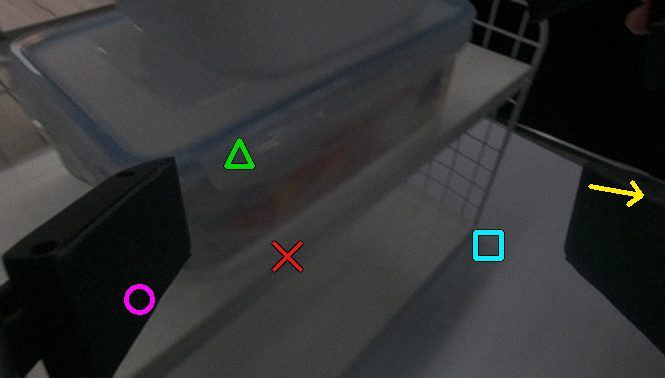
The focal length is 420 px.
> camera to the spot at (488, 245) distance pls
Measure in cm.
Approximately 43.8 cm.
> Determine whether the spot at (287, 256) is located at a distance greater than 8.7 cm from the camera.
Yes
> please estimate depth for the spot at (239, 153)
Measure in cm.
I'd say 13.9 cm.
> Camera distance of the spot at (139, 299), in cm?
Depth: 7.4 cm.
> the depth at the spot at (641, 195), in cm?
Maybe 6.3 cm.
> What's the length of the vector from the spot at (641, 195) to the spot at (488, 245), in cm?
I get 39.8 cm.
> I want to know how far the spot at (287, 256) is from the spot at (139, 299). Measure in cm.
It's about 11.2 cm.
